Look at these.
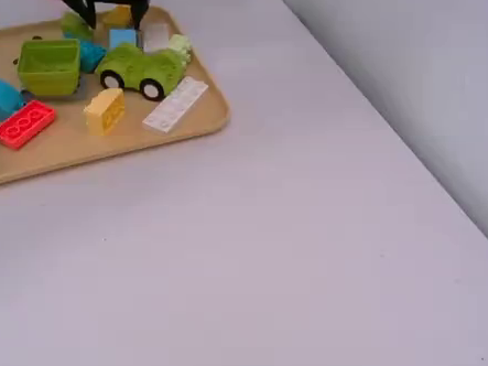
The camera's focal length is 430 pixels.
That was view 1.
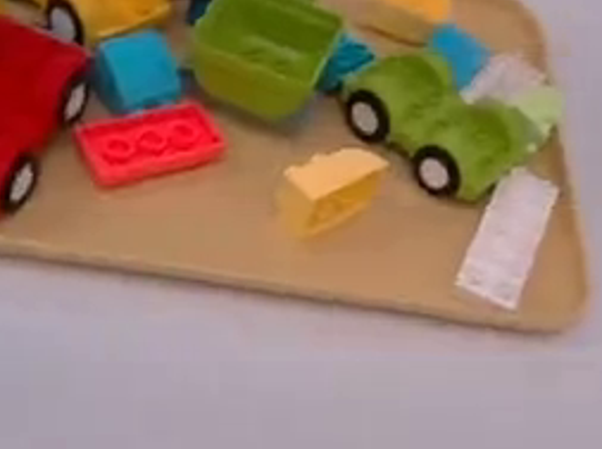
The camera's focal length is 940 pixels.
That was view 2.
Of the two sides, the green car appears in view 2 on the right.
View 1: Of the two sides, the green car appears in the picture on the left.
